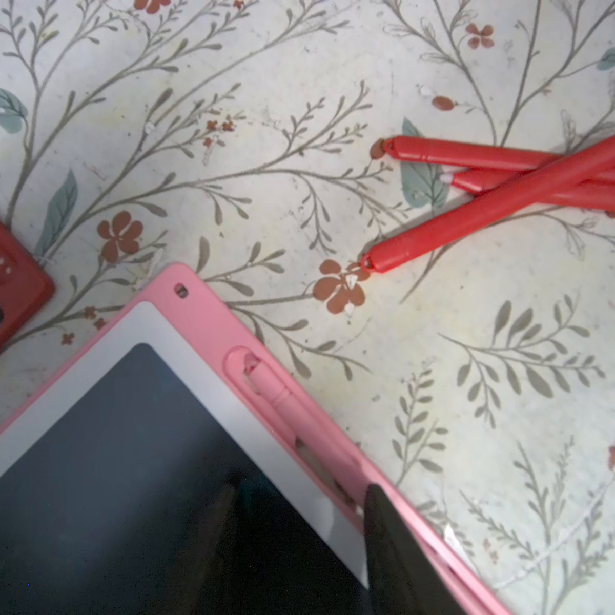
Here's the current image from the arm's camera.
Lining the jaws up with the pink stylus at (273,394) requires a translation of 0.3 inches to the left and 0.7 inches up.
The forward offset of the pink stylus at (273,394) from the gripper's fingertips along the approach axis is 0.8 inches.
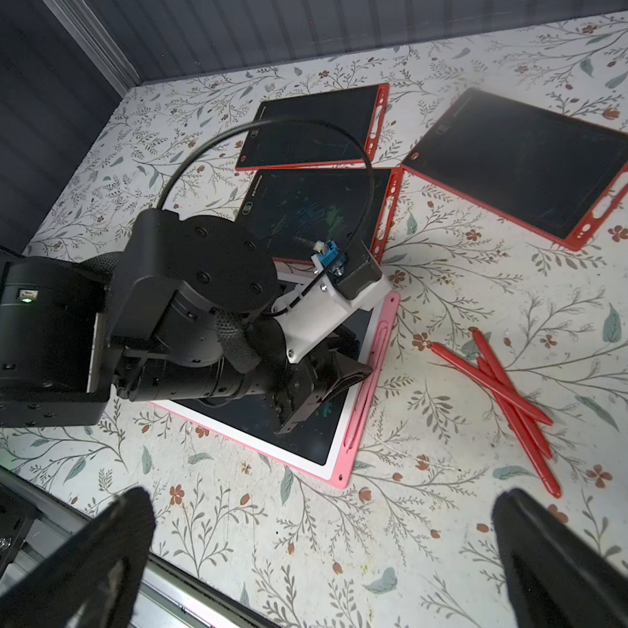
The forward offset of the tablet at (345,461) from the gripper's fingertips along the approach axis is 6.6 inches.
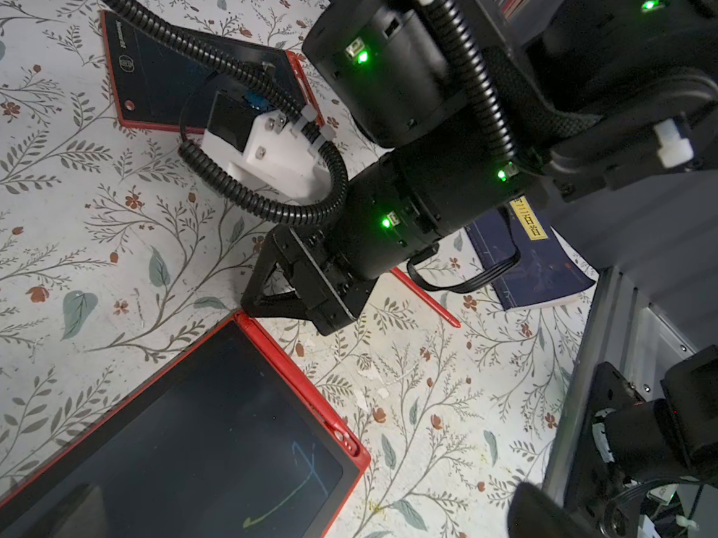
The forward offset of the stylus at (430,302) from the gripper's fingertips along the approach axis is 11.5 inches.
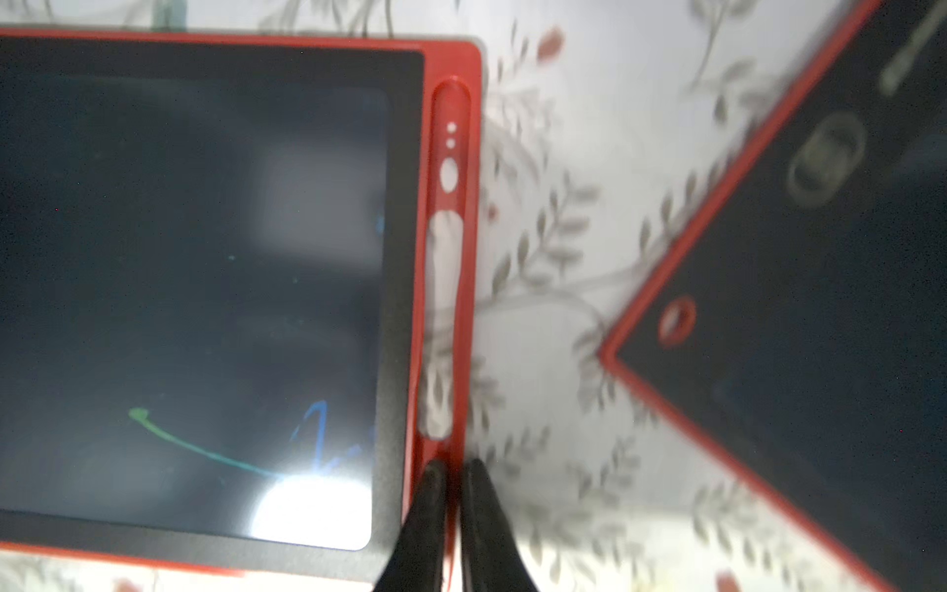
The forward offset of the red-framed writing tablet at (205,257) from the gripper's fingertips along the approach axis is 0.9 inches.
